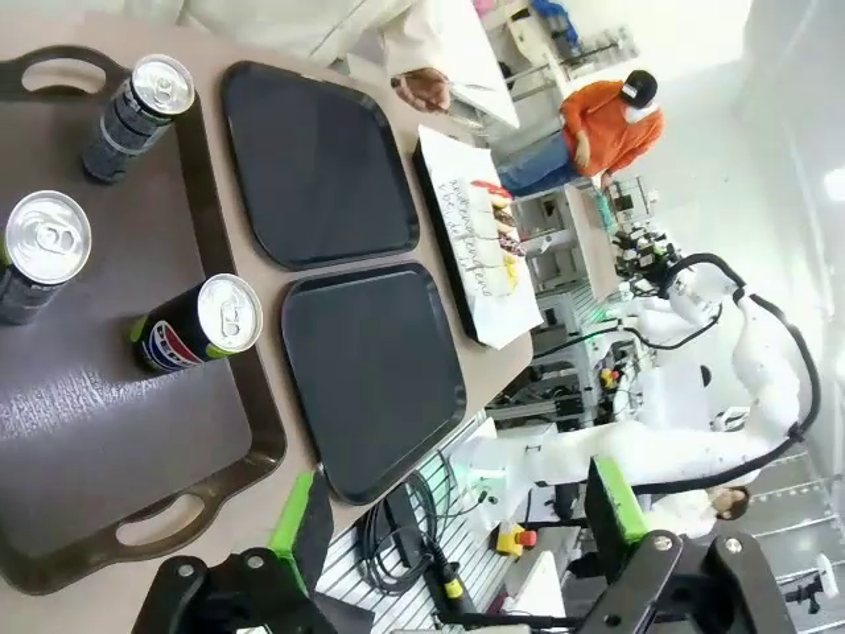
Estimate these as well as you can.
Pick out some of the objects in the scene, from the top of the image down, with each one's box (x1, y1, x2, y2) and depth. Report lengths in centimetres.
- brown serving tray: [0, 46, 287, 593], 28.5 cm
- black soda can: [82, 54, 194, 184], 26.3 cm
- black plastic tray: [222, 62, 419, 269], 57.9 cm
- black plastic tray: [412, 143, 486, 346], 81.3 cm
- black soda can: [0, 190, 91, 325], 19.2 cm
- black plastic tray: [281, 263, 466, 505], 59.5 cm
- black soda can: [131, 273, 263, 374], 28.3 cm

